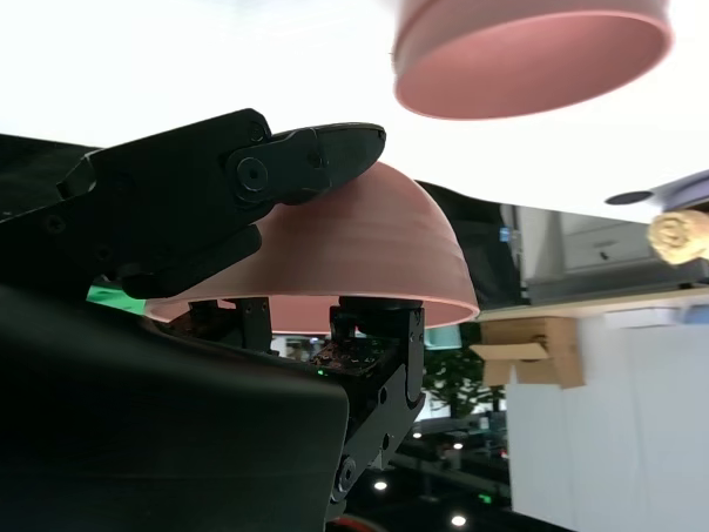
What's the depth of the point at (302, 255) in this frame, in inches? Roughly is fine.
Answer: 5
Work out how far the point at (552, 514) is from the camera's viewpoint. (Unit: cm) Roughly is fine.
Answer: 215
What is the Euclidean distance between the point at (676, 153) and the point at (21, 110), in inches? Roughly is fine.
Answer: 24
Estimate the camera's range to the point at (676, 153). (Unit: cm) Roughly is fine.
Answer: 47
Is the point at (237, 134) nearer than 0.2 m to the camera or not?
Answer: Yep
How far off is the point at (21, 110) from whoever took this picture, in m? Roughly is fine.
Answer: 0.35
